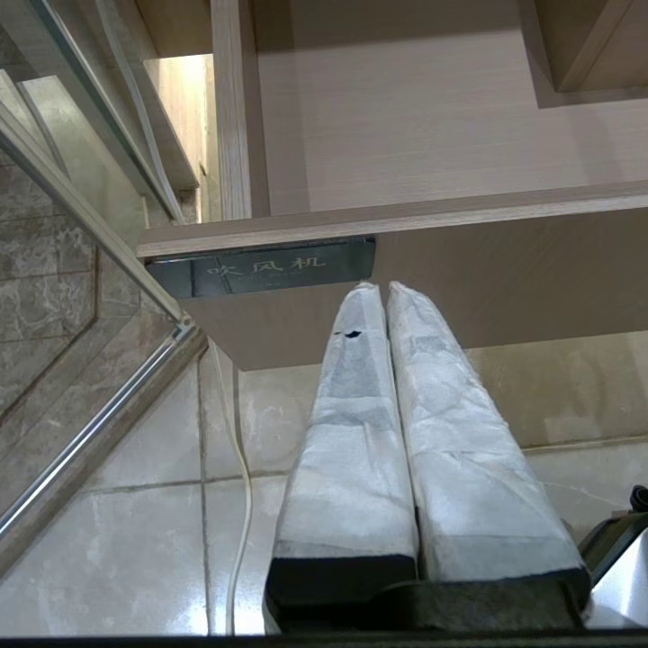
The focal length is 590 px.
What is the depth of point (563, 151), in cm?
47.5
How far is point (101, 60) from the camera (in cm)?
47.2
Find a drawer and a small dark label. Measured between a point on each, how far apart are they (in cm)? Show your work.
Drawer: at (564, 252), depth ≈ 28.8 cm
Small dark label: at (263, 266), depth ≈ 26.3 cm
Difference across the image ≈ 14.5 cm
Depth difference = 28.8 − 26.3 = 2.5 cm
Distance = √(difference across the image² + depth difference²) = √(14.5² + 2.5²) = 14.7 cm
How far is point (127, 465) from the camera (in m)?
0.63
